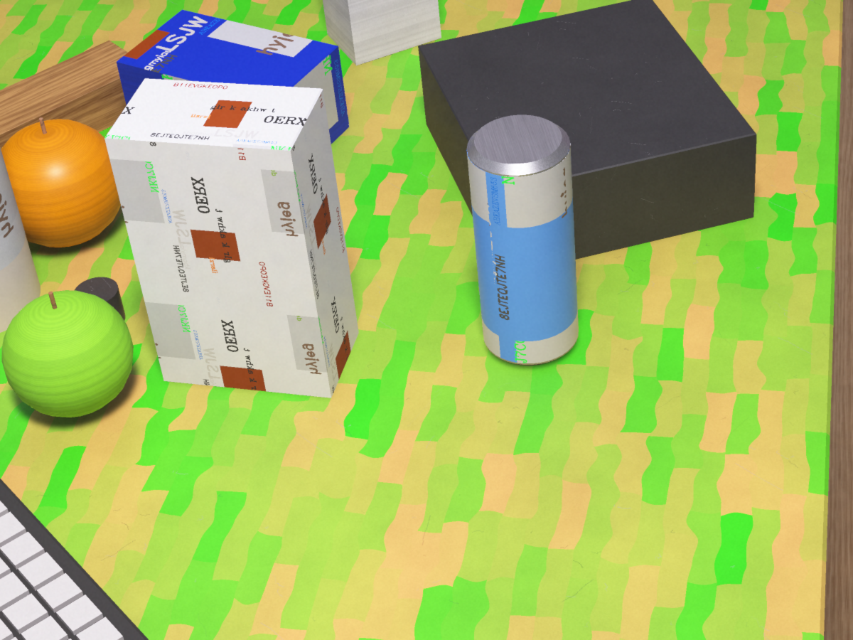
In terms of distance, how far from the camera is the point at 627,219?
1.02 m

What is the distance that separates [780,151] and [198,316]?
1.289 ft

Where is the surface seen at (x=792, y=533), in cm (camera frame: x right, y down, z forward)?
(17.7, 10.4, 85.1)

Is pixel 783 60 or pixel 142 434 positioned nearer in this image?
pixel 142 434

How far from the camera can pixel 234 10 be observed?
4.271 feet

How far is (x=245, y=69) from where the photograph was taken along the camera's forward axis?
1112 mm

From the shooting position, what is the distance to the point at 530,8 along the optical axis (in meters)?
1.26

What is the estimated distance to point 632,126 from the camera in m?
1.03

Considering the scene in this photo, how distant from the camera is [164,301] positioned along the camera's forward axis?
3.084 ft

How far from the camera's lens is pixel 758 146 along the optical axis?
1.10 m

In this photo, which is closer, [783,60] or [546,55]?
[546,55]

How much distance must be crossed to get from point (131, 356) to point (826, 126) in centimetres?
46.9

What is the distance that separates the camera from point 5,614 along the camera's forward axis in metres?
0.83

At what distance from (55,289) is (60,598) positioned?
270mm

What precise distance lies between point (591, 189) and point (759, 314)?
0.389 ft

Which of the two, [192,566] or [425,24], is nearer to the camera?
[192,566]

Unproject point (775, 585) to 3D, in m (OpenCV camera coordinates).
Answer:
(0.165, 0.125, 0.827)

